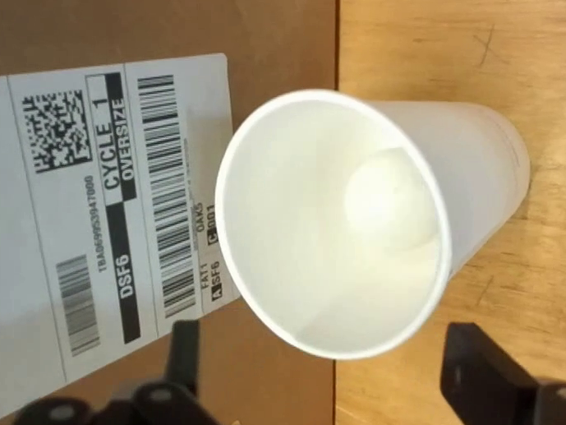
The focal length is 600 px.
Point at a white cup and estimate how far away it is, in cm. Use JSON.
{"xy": [370, 189], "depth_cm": 25.9}
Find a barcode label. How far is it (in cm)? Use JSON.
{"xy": [74, 273], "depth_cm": 19.9}
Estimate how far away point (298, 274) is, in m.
0.239
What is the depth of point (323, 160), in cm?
24.2
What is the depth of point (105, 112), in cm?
19.7
